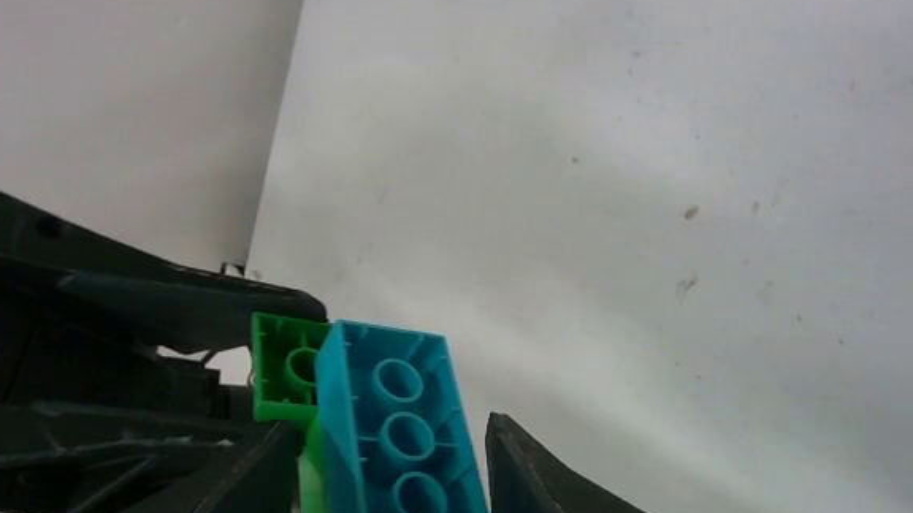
the green brick at pixel (287, 342) distance from fingertips (cm) = 5
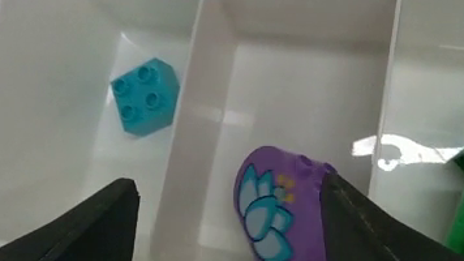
the purple lego distance from fingertips (cm) = 8
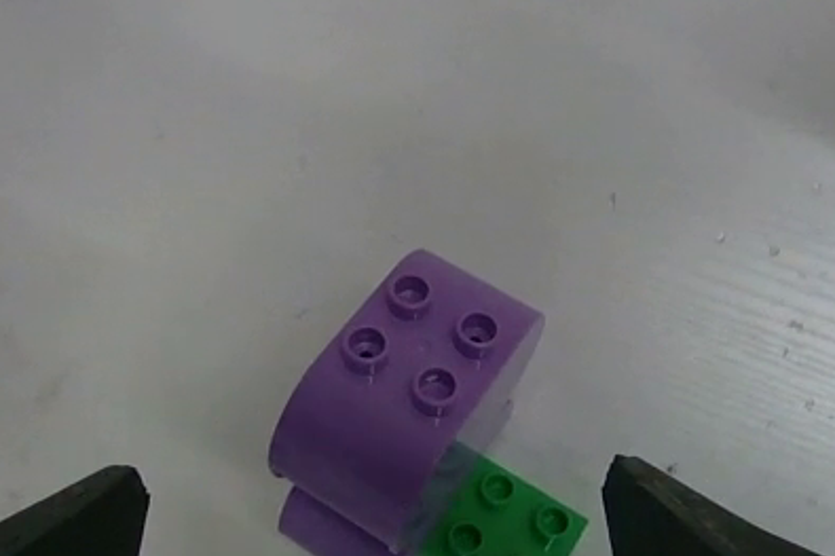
the small green brick at pixel (504, 544) distance from fingertips (cm) = 7
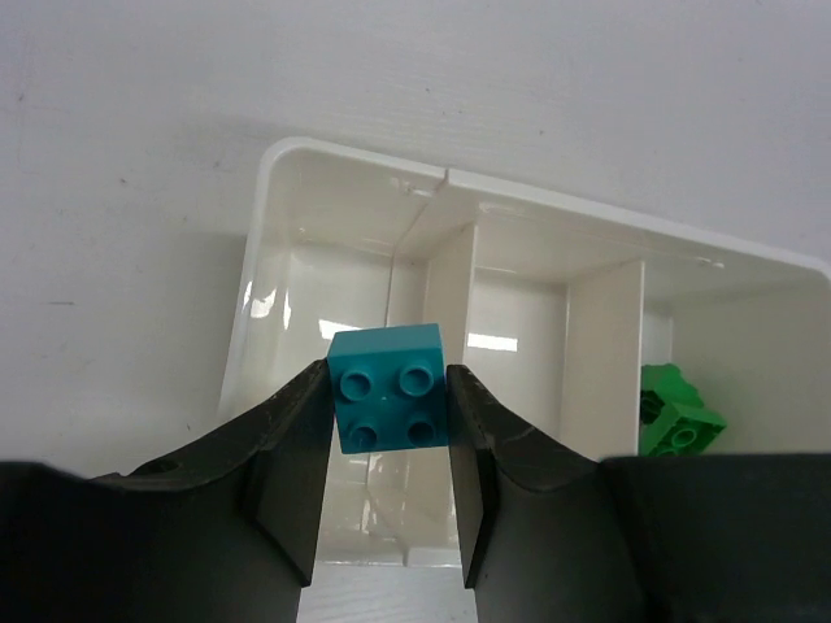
the teal lego at pixel (384, 370) distance from fingertips (cm) = 1
